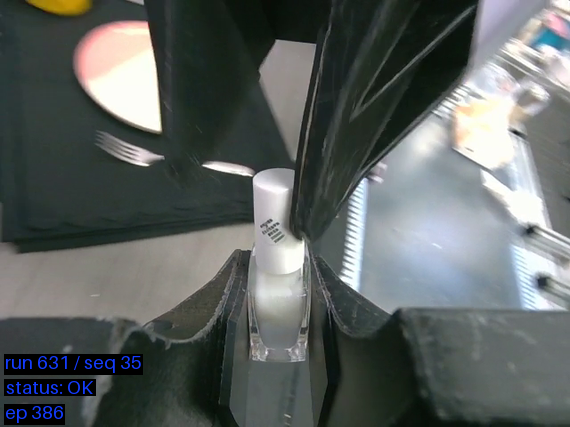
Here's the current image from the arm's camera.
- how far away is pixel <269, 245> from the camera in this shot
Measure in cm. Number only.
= 10.4
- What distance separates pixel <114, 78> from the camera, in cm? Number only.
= 46.8
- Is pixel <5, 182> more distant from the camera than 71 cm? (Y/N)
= N
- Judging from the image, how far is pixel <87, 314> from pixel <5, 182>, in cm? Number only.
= 16.2
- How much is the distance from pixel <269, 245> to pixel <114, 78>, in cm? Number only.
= 47.1
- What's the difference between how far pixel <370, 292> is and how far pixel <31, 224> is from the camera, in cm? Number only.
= 14.4
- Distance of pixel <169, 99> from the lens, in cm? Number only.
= 10.2
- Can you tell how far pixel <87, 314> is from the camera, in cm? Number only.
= 34.2
